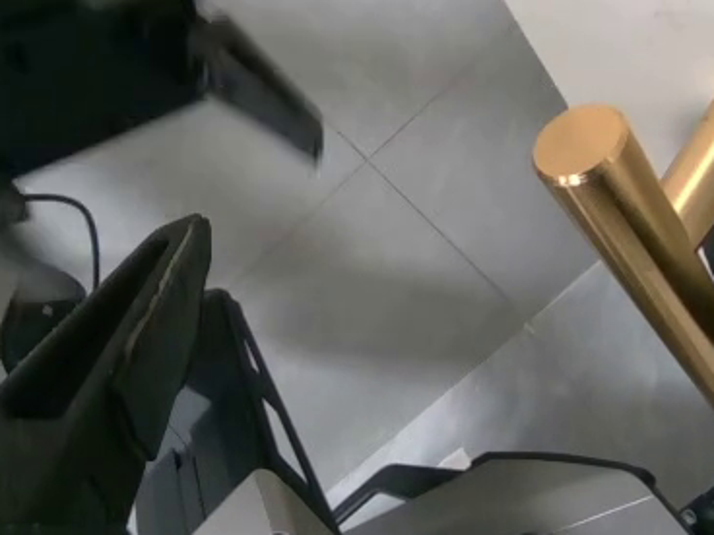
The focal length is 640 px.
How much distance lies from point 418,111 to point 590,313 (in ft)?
1.34

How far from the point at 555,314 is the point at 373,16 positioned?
51.5 cm

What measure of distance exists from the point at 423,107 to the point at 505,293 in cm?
31.7

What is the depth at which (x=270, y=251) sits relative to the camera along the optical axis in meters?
0.73

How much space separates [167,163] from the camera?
0.65 m

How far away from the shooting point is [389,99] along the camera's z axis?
2.085ft

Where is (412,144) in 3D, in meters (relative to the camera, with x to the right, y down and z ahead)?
(0.061, -0.132, 0.672)

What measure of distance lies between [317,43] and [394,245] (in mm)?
261

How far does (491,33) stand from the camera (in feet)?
1.99

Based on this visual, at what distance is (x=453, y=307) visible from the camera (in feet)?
2.80

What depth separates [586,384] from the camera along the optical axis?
0.84 metres

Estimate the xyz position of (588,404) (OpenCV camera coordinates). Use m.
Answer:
(0.312, 0.183, 0.833)

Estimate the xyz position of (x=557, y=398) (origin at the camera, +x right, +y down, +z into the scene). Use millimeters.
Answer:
(279, 181, 863)

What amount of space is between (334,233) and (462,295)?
21.2 centimetres

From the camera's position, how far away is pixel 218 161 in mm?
651

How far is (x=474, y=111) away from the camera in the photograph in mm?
656

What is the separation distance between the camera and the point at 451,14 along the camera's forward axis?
59.0 centimetres

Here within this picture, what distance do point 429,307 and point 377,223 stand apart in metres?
0.17
